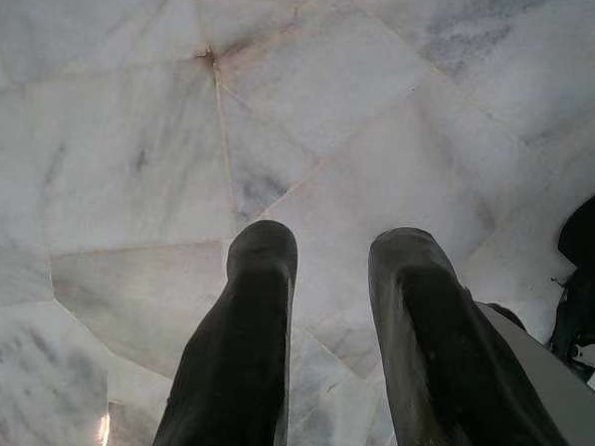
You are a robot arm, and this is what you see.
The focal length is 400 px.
camera range to the spot at pixel 336,358 = 25.7in
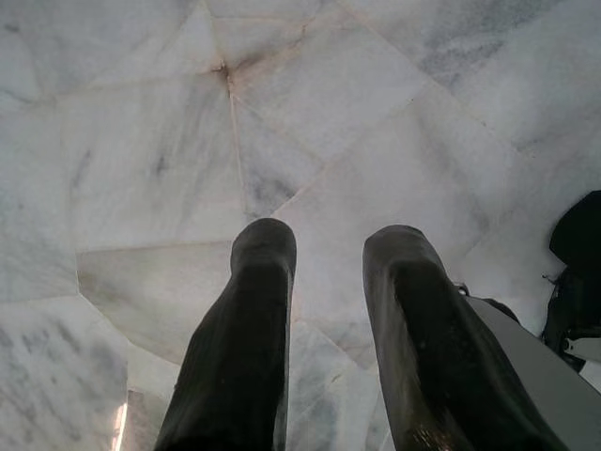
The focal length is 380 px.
camera range to the spot at pixel 99,282 = 28.6in
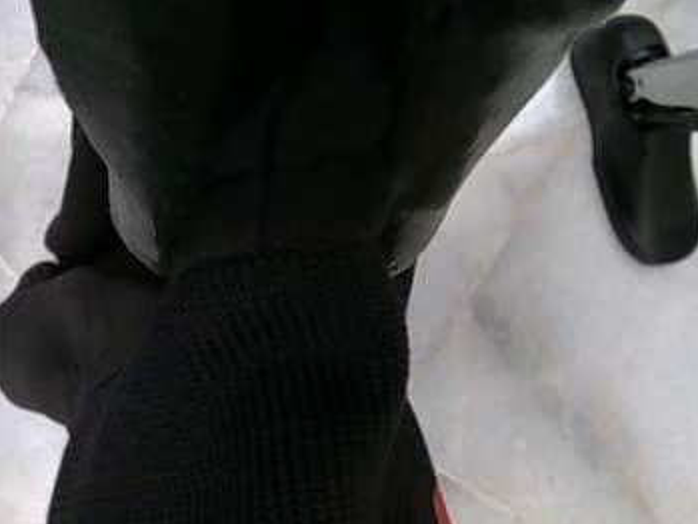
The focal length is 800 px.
camera range to the spot at pixel 679,361 = 25.3in
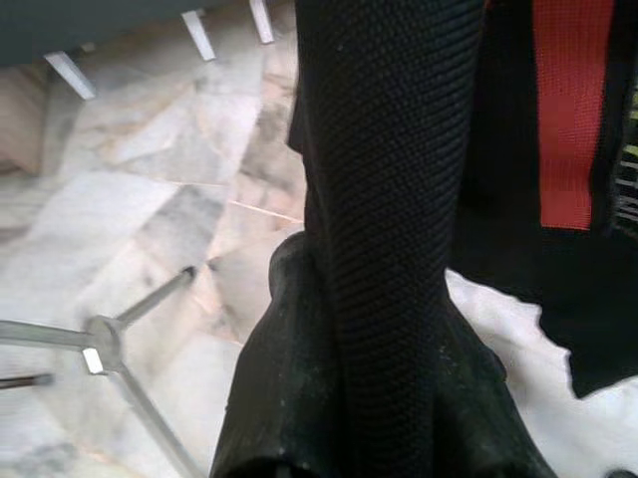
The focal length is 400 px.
camera range to the spot at pixel 195,366 = 31.7in
